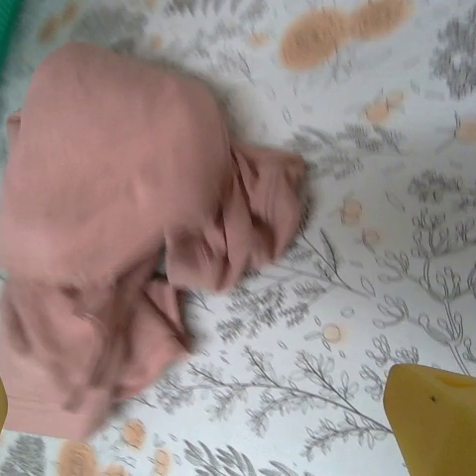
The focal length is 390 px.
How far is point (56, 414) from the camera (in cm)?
26.1
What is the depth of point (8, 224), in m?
0.287
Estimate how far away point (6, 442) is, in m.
0.317
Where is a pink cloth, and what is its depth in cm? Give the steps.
Location: (124, 173)
Edges: (130, 397), (164, 70)
Size in the image = sqrt((164 - 130)^2 + (397 - 70)^2) = 329 px
Physical size ≈ 22.3 cm
Depth = focal length * physical size / size in the image = 390 * 22.3 / 329 = 26.4 cm
